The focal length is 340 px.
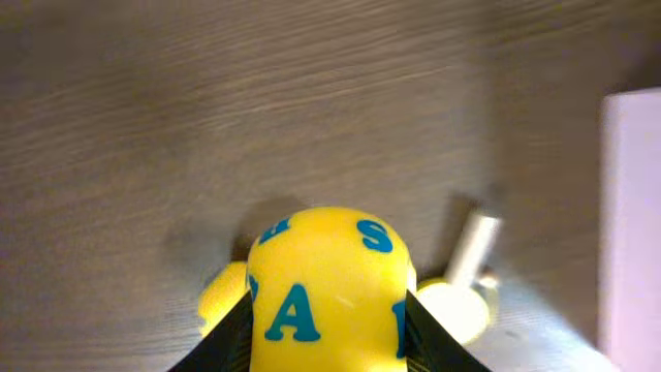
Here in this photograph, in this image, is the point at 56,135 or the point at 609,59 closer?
the point at 609,59

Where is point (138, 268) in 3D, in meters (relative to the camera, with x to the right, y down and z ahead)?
(-0.149, 0.063, 0.258)

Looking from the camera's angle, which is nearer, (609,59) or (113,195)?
(609,59)

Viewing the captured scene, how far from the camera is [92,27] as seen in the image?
22.3 cm

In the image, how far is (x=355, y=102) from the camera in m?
0.22

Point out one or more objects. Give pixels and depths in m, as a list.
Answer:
- ball (325,289): 0.073 m

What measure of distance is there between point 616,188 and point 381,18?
0.586 ft

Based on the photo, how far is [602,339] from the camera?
234 millimetres

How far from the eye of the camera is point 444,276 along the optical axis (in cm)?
23.6

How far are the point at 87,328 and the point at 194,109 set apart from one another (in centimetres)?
20.6

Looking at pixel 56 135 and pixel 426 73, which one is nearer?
pixel 426 73

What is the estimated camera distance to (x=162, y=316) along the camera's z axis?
0.867ft

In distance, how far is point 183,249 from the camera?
0.822ft

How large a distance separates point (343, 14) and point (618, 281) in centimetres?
24.3

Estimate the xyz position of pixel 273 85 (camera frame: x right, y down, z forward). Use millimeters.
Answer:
(-38, -67, 220)

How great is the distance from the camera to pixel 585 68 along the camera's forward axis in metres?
0.20

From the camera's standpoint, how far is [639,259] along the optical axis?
192 mm

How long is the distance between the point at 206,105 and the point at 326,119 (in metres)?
0.08
